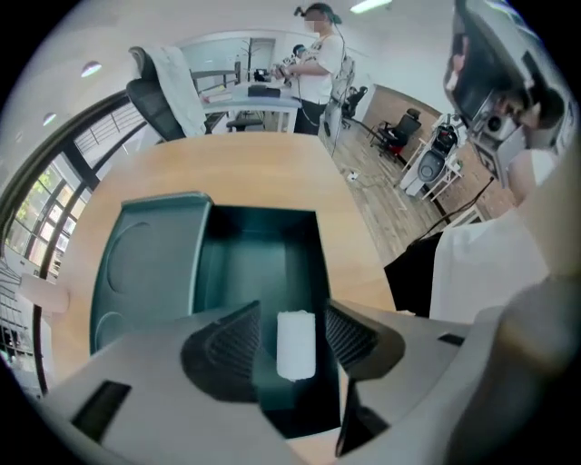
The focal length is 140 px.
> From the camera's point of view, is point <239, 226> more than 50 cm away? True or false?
false
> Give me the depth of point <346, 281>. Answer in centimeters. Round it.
20
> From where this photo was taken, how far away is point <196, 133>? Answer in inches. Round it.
25
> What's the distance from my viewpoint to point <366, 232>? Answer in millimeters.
256
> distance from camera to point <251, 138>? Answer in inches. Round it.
17
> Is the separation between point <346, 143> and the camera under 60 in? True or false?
false
